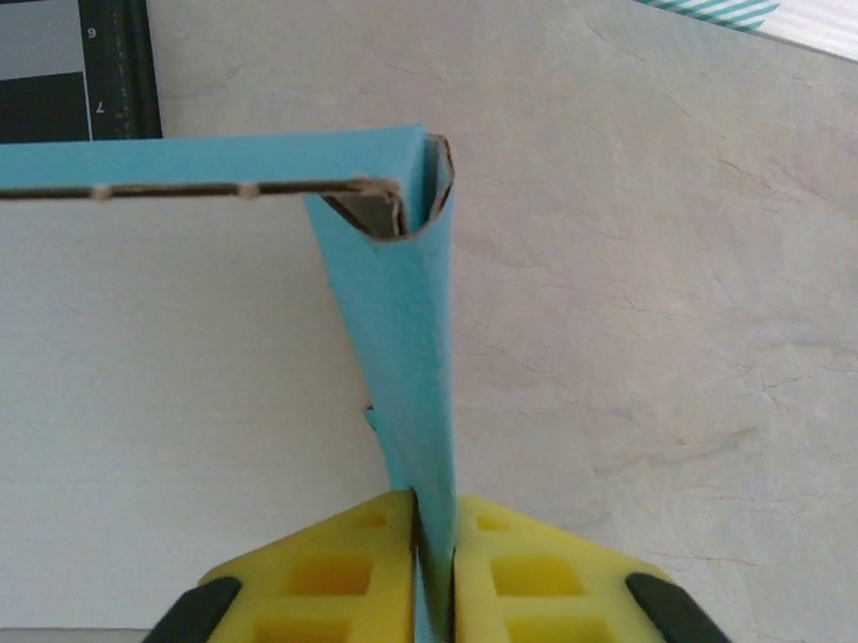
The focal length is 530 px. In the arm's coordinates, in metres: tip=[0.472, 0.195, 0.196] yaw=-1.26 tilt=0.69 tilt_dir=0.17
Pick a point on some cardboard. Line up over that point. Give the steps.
Cardboard: pixel (129, 237)
Where the gripper would land: (431, 521)
Error right in the image: about -0.139 m
Error up in the image: about 0.120 m
Image right, in the arm's axes = (cos(yaw), sin(yaw)) = (cos(-1.26), sin(-1.26)) = (0.306, -0.952)
Image up, in the arm's axes = (-sin(yaw), cos(yaw)) = (0.952, 0.306)
Move = error right * image right + error up * image up = -0.139 * (0.306, -0.952) + 0.120 * (0.952, 0.306) = (0.072, 0.169) m
Target = tip + move = (0.472, 0.195) + (0.072, 0.169) = (0.544, 0.364) m
Distance to move = sqrt(0.072^2 + 0.169^2) = 0.184 m
Lined up already (within 0.02 m)? 0.184 >= 0.02, so no
